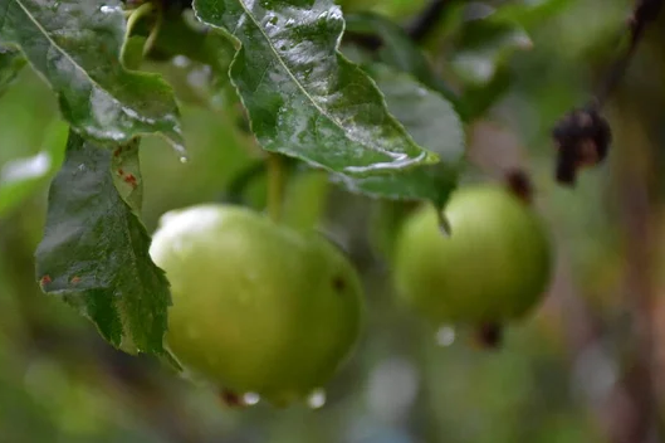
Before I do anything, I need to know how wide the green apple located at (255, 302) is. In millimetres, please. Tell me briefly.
52 millimeters wide.
